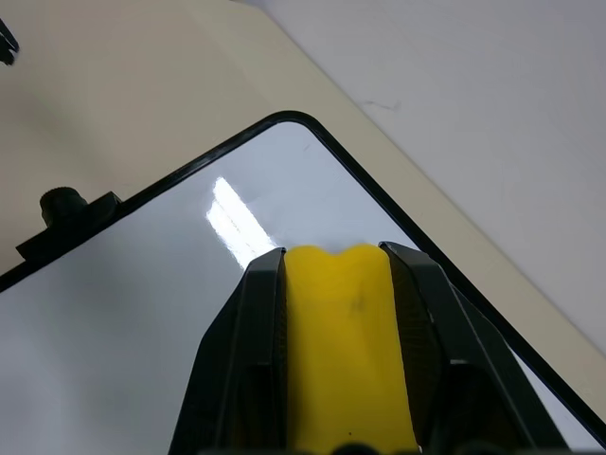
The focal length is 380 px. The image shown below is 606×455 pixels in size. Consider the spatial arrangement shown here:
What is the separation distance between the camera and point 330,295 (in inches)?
3.60

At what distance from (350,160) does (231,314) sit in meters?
0.073

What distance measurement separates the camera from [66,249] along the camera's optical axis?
107 millimetres

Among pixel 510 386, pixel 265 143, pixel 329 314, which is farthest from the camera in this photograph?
pixel 265 143

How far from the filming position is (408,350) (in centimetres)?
8.0

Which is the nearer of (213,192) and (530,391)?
(530,391)

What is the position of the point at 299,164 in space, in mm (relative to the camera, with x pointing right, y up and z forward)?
(1, 20, 122)

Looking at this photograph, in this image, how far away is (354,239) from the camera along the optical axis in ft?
0.378

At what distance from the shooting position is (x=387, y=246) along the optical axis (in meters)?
0.103

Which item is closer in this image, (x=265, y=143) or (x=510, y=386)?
(x=510, y=386)

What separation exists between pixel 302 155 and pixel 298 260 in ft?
0.136

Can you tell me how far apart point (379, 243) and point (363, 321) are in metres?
0.029

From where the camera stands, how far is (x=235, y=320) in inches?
2.82

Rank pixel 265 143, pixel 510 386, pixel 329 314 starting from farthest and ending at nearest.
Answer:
pixel 265 143, pixel 329 314, pixel 510 386

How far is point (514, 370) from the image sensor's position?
0.204ft

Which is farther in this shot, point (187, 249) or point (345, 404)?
point (187, 249)

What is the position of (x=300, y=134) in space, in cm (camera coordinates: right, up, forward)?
(0.1, 3.2, 12.7)

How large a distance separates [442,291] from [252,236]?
2.29 inches

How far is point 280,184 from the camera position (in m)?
0.119

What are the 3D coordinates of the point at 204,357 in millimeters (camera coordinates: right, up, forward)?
(-17, -23, 66)

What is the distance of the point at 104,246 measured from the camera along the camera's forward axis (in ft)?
0.357

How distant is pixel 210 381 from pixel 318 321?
0.033 m
